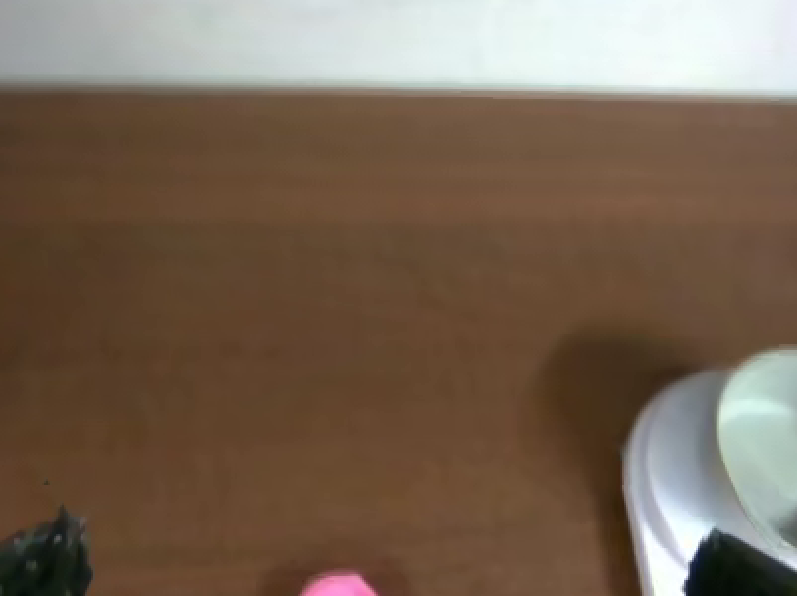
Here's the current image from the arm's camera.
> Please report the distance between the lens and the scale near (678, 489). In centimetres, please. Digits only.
35.9
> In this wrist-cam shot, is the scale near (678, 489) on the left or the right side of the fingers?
right
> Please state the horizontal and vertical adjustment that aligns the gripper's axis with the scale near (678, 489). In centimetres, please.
right: 15.7, down: 16.4
